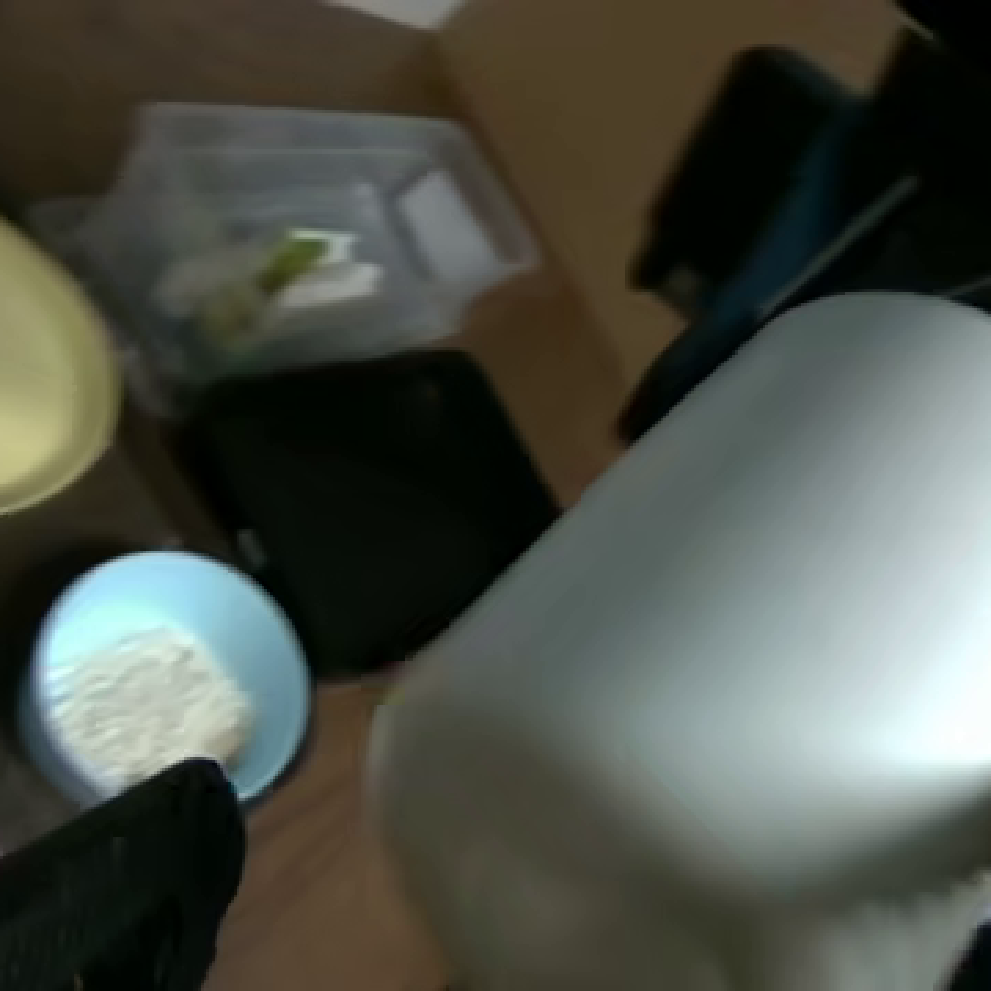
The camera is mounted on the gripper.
With respect to the fingers, the light blue bowl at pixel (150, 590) is located on the left.
The axial distance from the jaws to the light blue bowl is 0.28 m.
